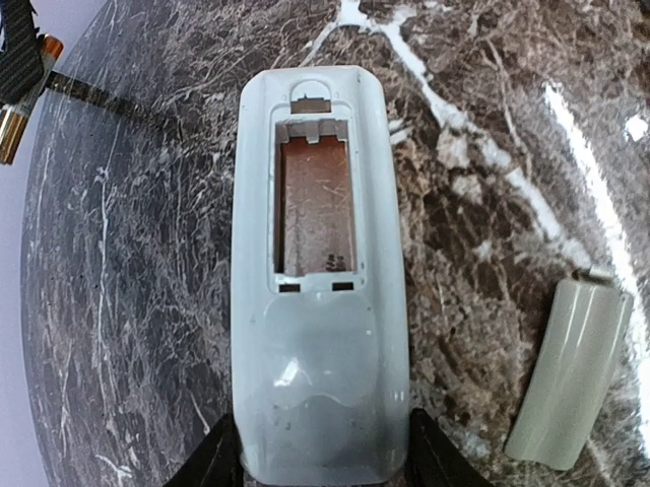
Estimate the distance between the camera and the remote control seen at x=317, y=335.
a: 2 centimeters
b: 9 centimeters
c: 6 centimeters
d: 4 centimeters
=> b
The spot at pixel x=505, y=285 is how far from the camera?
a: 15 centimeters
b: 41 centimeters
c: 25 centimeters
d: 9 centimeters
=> d
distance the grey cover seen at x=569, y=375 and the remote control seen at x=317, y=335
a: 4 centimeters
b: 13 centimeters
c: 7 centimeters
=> c
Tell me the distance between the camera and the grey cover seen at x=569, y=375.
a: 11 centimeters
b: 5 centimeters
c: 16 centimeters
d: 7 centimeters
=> d
